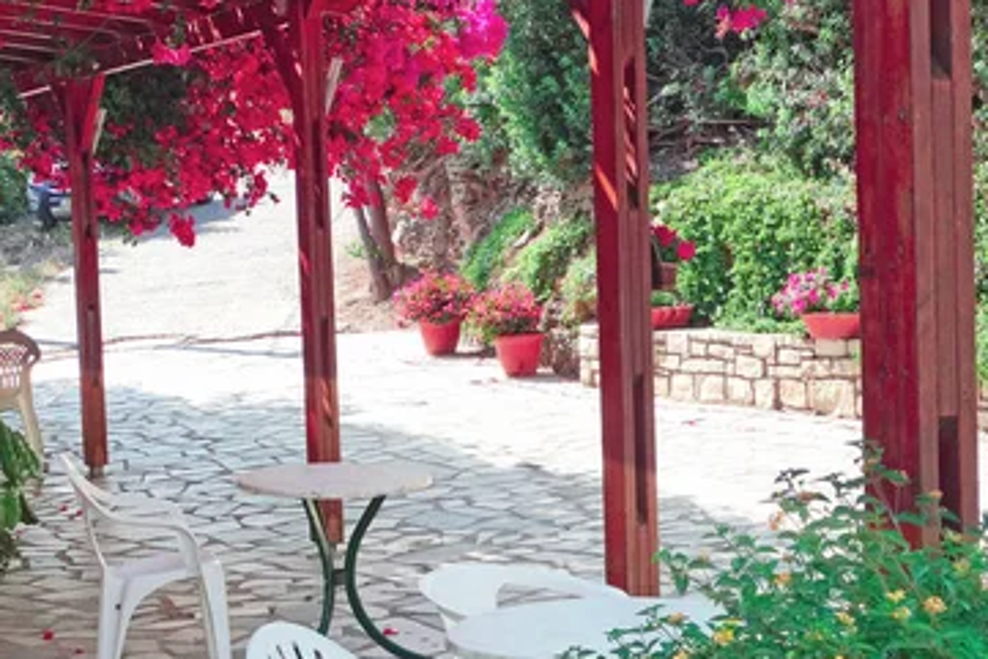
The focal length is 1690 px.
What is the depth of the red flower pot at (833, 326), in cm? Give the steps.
Endpoints: (803, 326), (859, 326)
Real size: about 37.0 cm
Size in the image = 859 - 803 = 56 px
Distance from the camera = focal length * real size / size in the image = 1690 * 37.0 / 56 = 1116.6 cm
